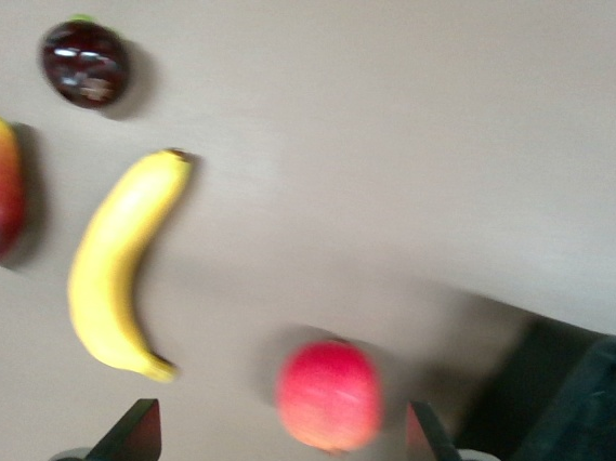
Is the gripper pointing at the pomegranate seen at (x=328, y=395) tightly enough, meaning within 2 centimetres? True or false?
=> False
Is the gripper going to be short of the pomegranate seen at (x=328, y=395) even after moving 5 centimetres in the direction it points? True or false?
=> True
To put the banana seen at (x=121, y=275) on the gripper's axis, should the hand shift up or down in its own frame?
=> Up
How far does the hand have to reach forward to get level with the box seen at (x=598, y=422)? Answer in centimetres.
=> About 16.8 centimetres
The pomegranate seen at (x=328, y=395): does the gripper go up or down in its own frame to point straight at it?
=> Down
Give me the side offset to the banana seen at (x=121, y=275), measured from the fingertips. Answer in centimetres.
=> Left 14.0 centimetres
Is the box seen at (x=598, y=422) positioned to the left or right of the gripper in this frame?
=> Right
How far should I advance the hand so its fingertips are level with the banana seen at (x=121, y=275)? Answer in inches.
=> About 6.8 inches
